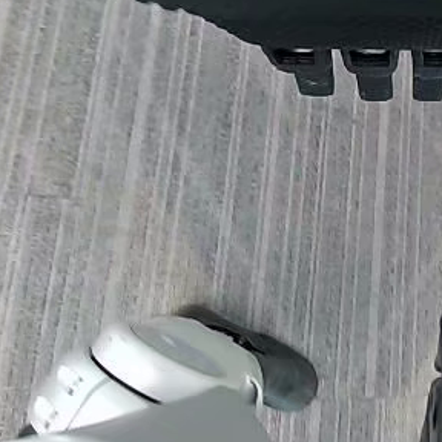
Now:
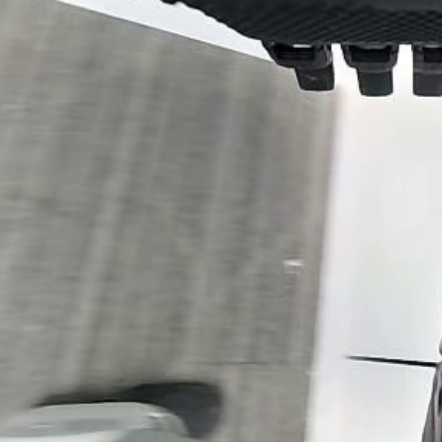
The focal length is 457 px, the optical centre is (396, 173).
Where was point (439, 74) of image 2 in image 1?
on the gripper
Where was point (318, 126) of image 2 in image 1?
out of view
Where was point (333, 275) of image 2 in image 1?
out of view
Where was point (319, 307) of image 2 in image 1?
out of view
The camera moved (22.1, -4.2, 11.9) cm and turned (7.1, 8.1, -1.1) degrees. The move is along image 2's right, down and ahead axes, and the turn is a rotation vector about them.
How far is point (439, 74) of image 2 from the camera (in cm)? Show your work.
Same point in image 1: it moves with the camera, so can't triangulate
Estimated depth ≈ 11.8 cm
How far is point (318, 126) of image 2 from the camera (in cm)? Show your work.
Same point in image 1: out of view, so can't triangulate
Estimated depth ≈ 70.1 cm
